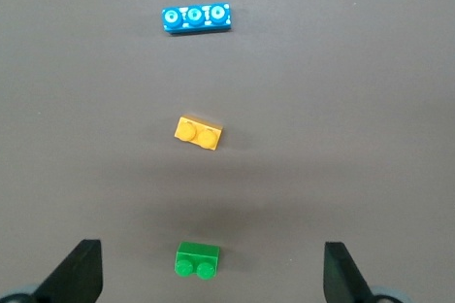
How far do the arm's fingertips sit from the small yellow-orange plastic two-stud block? I need it in m. Answer: About 0.375 meters.
